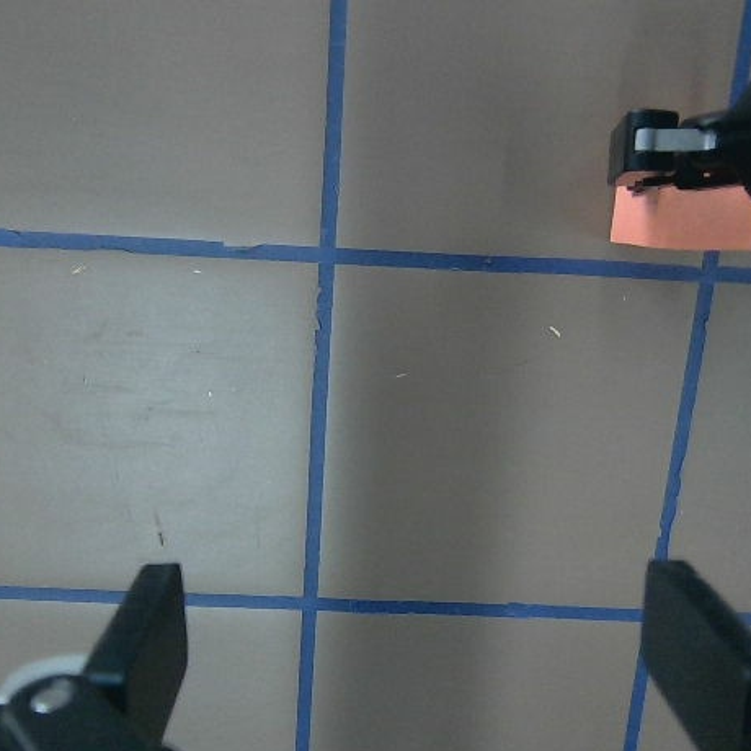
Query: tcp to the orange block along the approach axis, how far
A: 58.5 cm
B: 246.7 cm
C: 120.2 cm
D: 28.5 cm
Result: D
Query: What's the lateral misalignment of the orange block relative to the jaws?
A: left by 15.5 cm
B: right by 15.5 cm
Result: B
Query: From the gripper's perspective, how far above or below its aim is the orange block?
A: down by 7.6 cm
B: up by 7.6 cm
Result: B
